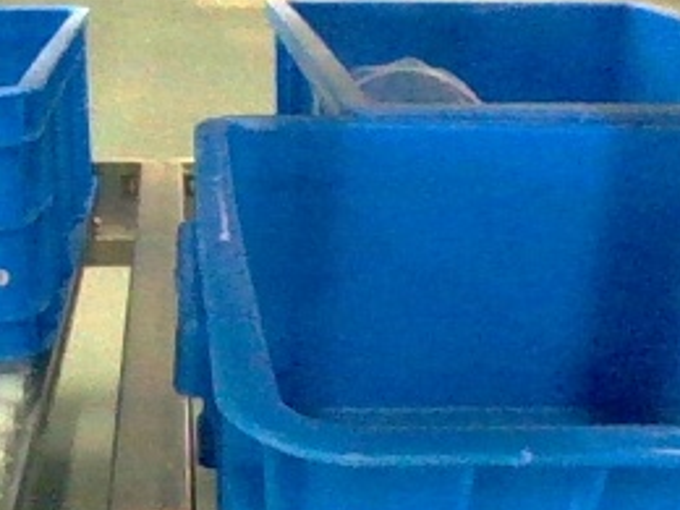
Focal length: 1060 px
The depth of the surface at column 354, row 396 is 574 mm.
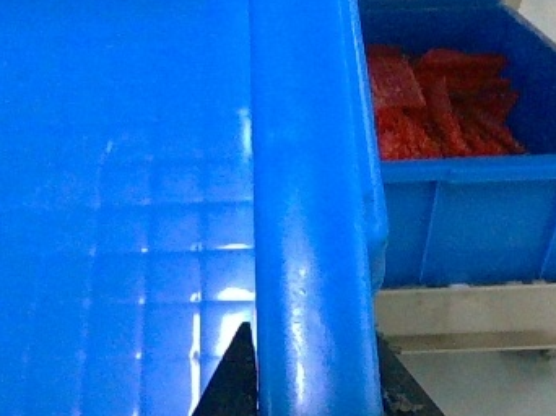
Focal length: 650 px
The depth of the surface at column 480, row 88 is 1006 mm.
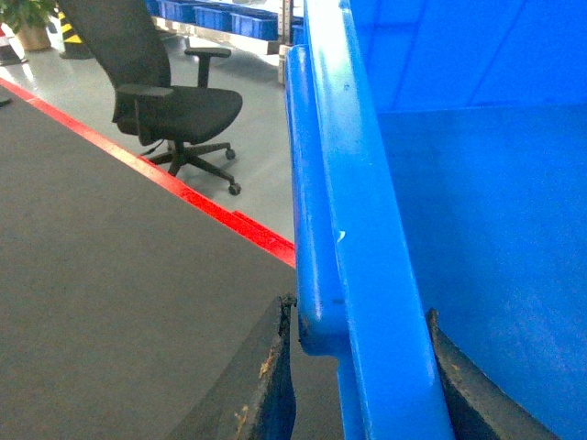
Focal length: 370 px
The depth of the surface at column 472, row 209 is 271 mm.
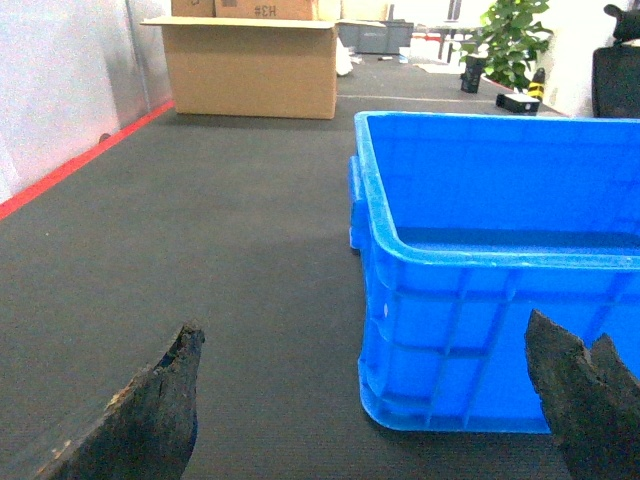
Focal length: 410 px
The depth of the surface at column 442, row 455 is 303 mm.
